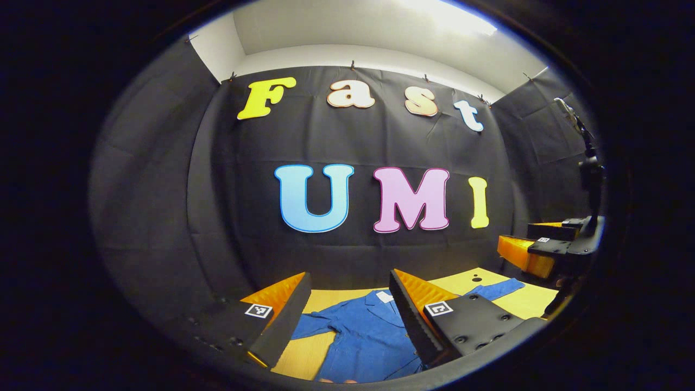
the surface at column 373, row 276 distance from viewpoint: 73.0 centimeters
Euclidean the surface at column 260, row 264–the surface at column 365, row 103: 106.1 centimeters
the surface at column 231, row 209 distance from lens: 68.4 centimeters
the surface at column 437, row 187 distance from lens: 74.1 centimeters
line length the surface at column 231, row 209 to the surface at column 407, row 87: 125.1 centimeters
